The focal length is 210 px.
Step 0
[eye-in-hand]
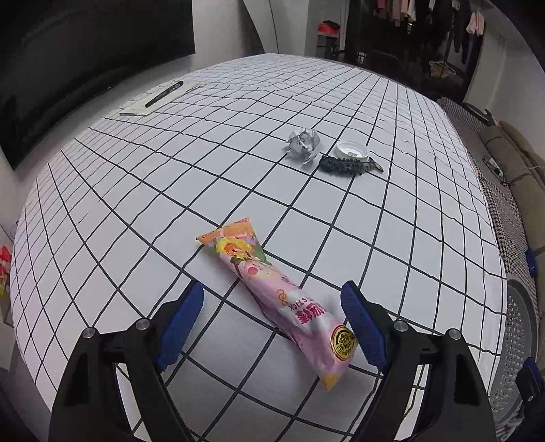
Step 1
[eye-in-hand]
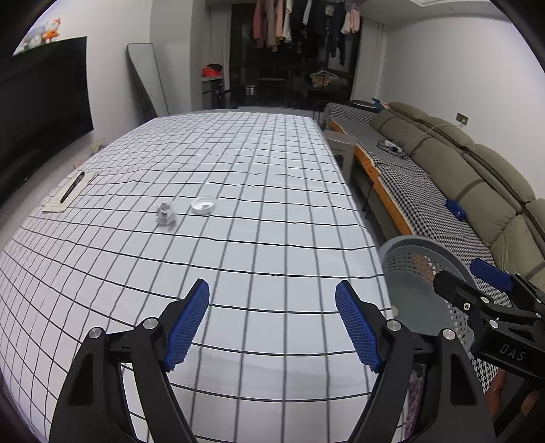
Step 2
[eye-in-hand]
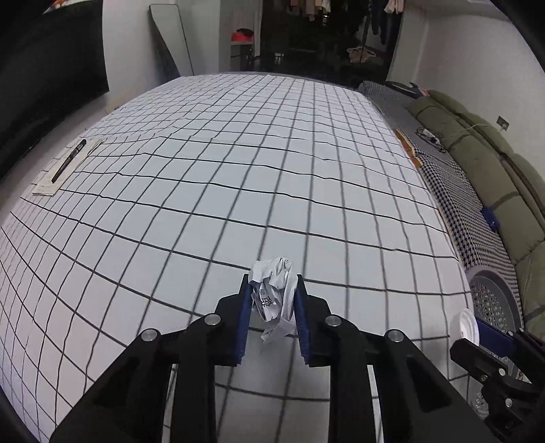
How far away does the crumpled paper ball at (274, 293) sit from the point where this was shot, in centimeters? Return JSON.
{"value_cm": 9.9}
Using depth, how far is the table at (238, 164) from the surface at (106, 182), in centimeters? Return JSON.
{"value_cm": 20.2}
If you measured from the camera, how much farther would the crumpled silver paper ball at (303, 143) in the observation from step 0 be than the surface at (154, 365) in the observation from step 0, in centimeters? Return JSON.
{"value_cm": 14.5}
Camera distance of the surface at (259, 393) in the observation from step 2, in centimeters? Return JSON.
{"value_cm": 10.9}
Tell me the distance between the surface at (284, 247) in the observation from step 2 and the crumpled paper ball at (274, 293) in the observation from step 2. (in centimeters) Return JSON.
{"value_cm": 8.8}
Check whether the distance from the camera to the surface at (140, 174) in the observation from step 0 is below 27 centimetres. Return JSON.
{"value": true}
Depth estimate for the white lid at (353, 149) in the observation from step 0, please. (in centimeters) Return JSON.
{"value_cm": 23.8}
